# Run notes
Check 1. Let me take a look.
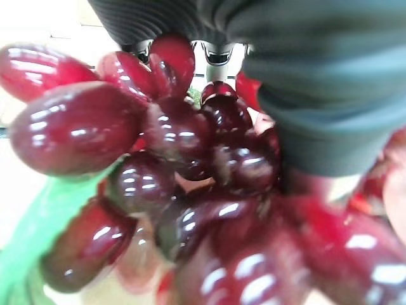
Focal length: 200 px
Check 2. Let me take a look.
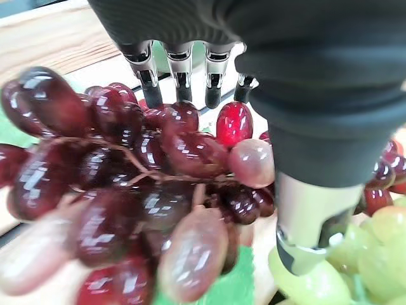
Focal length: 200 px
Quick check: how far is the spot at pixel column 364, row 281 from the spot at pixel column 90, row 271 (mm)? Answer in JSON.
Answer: {"estimate_mm": 147}
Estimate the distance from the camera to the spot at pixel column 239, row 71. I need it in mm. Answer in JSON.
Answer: {"estimate_mm": 64}
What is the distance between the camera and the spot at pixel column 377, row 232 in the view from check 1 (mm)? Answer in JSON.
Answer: {"estimate_mm": 62}
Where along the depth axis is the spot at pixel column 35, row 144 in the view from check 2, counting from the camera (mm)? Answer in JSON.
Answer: {"estimate_mm": 99}
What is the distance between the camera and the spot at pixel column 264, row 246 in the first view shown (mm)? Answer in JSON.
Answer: {"estimate_mm": 62}
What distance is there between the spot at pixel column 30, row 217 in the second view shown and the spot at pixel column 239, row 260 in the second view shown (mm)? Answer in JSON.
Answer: {"estimate_mm": 124}
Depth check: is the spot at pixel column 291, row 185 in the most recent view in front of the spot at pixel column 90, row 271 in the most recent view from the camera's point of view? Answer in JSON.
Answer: {"estimate": true}
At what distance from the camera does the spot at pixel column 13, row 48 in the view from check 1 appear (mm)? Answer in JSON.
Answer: {"estimate_mm": 64}
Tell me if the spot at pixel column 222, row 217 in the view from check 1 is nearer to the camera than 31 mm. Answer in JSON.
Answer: {"estimate": false}
